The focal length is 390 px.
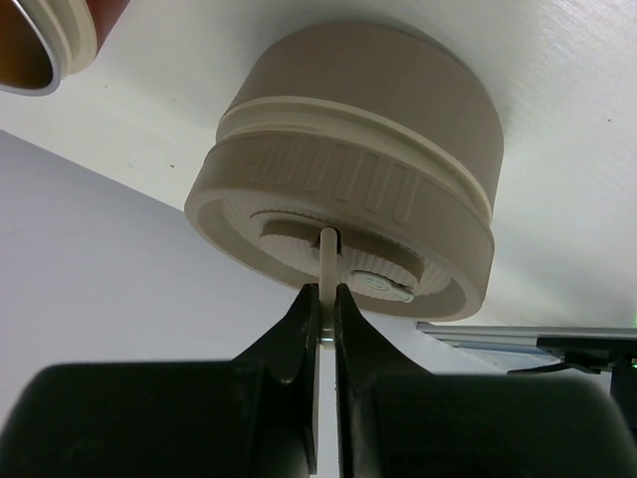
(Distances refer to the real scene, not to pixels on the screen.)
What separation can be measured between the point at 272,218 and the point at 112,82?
0.527ft

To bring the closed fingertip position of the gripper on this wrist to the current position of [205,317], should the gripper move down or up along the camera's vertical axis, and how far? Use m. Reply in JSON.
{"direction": "down", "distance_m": 0.080}

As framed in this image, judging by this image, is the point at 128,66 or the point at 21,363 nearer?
the point at 128,66

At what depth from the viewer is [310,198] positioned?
102mm

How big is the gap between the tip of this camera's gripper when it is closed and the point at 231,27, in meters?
0.110

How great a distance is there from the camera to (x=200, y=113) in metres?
0.225

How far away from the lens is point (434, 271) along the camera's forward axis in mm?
129

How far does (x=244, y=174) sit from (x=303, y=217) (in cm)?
2.7

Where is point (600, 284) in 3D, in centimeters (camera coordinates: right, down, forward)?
(17.9, 2.9, 24.9)

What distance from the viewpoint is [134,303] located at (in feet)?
1.544

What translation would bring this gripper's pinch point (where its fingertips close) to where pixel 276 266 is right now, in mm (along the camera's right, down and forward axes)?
(-24, -6, 37)

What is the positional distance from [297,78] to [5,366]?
489mm

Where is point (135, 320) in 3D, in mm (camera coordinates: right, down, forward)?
(-227, 98, 468)

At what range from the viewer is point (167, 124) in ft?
0.834

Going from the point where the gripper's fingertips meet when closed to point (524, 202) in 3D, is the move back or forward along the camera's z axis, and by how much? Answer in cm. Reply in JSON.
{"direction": "forward", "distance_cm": 4.6}

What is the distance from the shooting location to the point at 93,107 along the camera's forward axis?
0.268m

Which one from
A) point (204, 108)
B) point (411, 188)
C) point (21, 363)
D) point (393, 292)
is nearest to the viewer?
point (411, 188)

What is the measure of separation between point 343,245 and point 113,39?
0.521 ft

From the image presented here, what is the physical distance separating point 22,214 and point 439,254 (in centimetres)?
51.2

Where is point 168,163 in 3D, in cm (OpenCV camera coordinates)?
(-12.7, -6.2, 31.9)

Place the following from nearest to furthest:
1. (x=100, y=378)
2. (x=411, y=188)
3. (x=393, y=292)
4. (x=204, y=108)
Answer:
(x=100, y=378), (x=411, y=188), (x=393, y=292), (x=204, y=108)

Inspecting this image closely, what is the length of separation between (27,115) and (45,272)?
0.197 m

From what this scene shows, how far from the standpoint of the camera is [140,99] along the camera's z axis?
23.3 cm

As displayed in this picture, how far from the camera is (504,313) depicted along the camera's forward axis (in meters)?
0.380

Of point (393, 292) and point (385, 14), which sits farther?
point (393, 292)

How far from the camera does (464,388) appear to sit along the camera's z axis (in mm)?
32

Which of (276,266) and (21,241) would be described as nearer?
(276,266)
